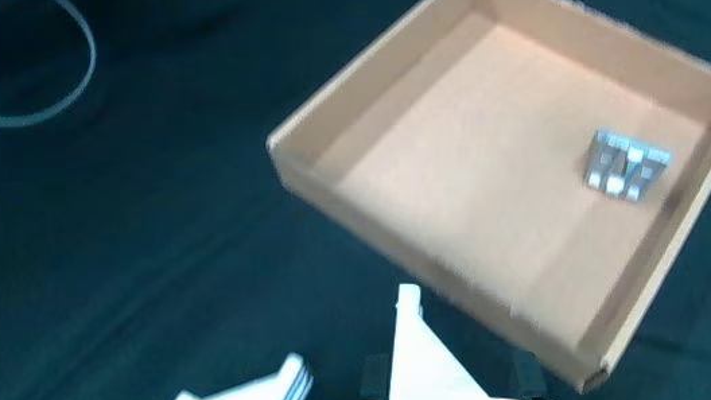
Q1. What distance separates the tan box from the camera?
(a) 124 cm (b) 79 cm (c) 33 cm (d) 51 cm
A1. (c) 33 cm

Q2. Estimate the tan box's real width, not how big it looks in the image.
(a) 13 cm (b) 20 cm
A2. (b) 20 cm

